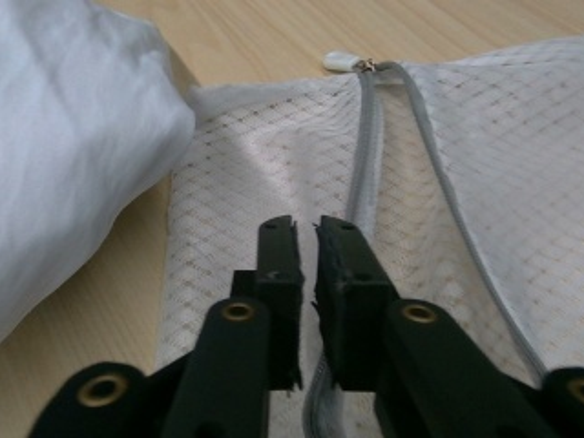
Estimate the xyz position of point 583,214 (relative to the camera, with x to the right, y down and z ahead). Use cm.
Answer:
(10.7, -0.2, 15.3)

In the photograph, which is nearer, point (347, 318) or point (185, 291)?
point (347, 318)

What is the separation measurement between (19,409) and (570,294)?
0.177 metres

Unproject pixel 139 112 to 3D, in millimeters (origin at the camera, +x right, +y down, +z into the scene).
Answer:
(-37, -26, 93)

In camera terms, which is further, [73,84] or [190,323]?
[190,323]

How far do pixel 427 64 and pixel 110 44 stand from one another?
0.138m

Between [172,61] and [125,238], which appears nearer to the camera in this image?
[125,238]

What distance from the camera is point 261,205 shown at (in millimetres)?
131

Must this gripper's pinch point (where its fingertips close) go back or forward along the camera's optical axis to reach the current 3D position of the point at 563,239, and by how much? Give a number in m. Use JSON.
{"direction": "forward", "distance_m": 0.035}

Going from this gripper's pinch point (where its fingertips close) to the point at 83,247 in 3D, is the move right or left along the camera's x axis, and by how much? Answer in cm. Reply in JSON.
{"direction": "left", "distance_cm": 5.0}

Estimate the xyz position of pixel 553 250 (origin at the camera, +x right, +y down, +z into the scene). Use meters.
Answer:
(0.092, 0.011, 0.146)

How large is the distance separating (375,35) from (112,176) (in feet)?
0.517

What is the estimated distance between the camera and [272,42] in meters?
0.192

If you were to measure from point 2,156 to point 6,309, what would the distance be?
32 millimetres

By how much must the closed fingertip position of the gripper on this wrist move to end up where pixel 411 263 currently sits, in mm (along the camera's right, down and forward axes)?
(35, 7, 10)

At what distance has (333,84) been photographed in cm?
16.8

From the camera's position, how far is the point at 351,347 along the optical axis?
0.071m

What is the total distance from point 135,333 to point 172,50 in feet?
0.440

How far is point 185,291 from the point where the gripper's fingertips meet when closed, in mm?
39

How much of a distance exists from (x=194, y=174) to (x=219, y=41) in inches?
3.22

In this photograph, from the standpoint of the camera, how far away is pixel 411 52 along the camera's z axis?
0.630 feet

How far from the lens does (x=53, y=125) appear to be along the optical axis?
82 mm

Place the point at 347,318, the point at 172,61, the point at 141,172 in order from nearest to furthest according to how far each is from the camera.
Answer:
the point at 347,318 < the point at 141,172 < the point at 172,61

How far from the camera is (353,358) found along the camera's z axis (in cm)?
7.2

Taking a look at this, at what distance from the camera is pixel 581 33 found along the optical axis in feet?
0.664

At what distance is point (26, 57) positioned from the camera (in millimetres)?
86

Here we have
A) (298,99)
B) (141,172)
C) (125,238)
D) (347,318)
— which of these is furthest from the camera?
(298,99)
